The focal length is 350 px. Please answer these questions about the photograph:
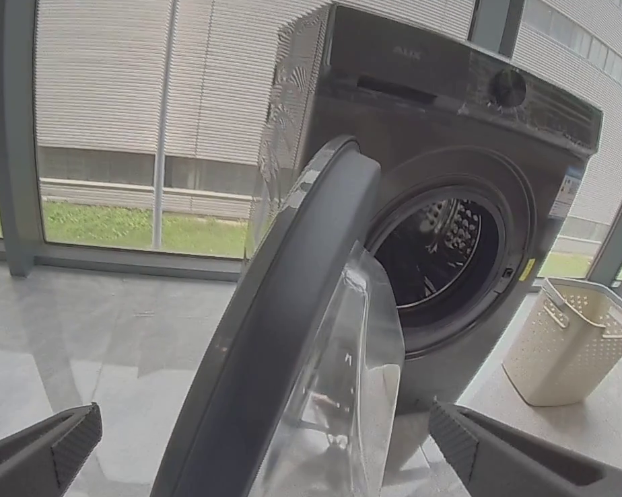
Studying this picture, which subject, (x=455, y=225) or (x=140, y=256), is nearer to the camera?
(x=455, y=225)

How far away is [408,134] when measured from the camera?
475 mm

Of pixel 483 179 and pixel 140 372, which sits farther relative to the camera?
pixel 140 372

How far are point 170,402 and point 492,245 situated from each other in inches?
30.56

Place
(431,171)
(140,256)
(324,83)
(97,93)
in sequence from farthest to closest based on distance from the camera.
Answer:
(140,256)
(97,93)
(431,171)
(324,83)

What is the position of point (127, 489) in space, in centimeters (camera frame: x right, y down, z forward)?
(-33.4, 47.2, 53.6)

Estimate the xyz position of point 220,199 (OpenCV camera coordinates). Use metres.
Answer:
(-0.302, -0.165, 1.140)

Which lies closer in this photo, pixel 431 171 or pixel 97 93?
pixel 431 171

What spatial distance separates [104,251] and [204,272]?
0.372 metres

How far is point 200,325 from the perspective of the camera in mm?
997

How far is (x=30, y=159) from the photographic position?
0.869 m

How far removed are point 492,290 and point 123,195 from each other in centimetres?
109.0

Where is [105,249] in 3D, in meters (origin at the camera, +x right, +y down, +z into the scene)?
(-0.726, 0.008, 1.109)

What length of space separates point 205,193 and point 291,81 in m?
0.667

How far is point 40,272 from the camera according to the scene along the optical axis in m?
0.978

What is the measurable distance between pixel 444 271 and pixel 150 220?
0.924 metres

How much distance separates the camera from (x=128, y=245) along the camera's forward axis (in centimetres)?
113.4

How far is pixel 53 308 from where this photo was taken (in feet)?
2.853

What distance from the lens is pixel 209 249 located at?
1217 millimetres

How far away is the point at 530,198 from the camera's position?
60.1cm

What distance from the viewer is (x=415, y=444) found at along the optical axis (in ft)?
2.661

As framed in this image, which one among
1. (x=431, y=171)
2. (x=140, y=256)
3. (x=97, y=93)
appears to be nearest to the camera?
(x=431, y=171)

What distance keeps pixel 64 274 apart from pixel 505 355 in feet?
5.219
